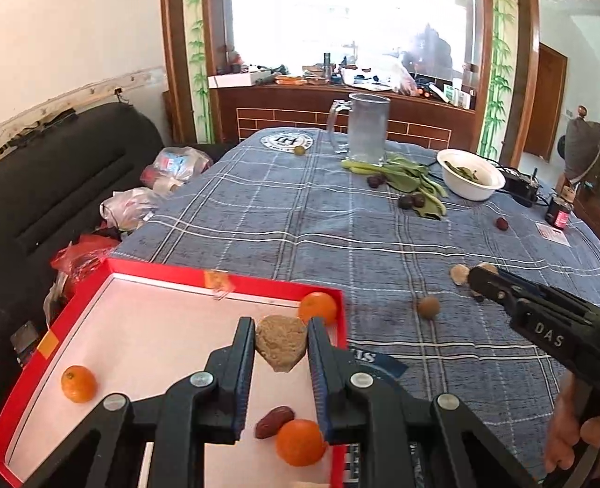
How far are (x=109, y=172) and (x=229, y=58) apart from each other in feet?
2.661

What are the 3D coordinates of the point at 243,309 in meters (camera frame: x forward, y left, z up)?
(0.267, 0.054, -0.063)

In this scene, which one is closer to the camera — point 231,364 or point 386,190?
point 231,364

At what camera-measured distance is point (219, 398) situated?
2.80 inches

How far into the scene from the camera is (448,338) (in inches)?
9.77

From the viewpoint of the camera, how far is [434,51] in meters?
0.985

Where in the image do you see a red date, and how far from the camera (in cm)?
[274,420], 16.8 cm

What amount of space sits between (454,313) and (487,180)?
14.48 inches

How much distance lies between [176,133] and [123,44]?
614 mm

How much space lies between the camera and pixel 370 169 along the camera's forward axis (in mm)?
529

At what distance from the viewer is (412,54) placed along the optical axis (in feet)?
3.357

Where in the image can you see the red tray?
(169, 270)

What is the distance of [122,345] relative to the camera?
21.3 cm

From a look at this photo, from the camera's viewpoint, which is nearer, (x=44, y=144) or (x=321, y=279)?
(x=321, y=279)

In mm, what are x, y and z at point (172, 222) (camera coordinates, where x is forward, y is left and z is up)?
(375, 179, 32)

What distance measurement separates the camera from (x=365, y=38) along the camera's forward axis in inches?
40.69

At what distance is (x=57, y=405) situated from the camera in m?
0.147

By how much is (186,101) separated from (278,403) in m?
1.565

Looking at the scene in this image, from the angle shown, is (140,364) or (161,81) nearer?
(140,364)
